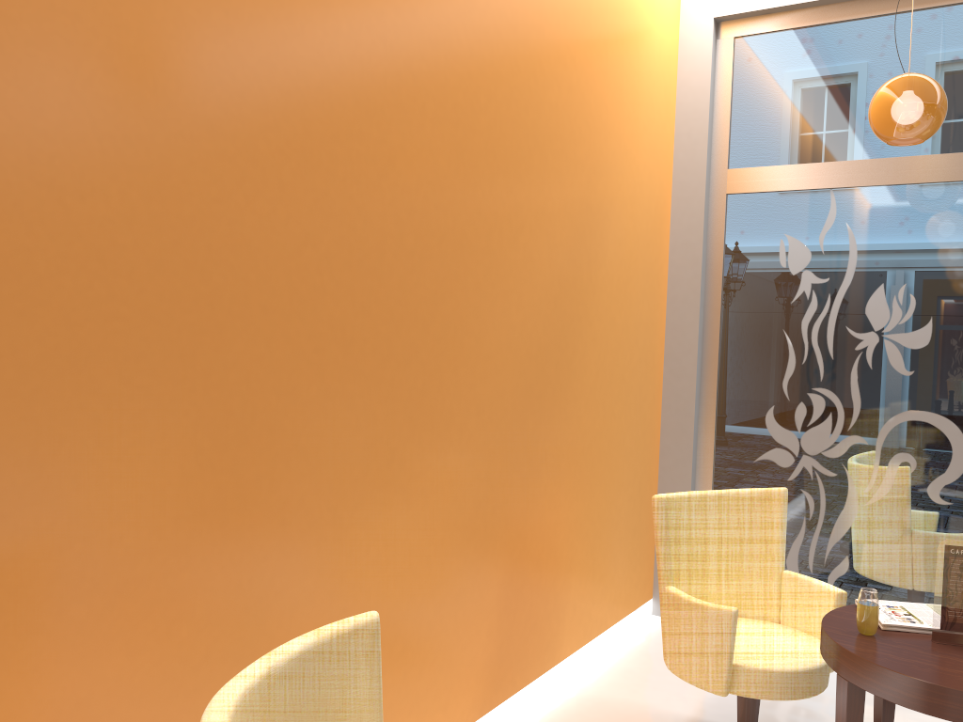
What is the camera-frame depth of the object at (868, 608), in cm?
274.5
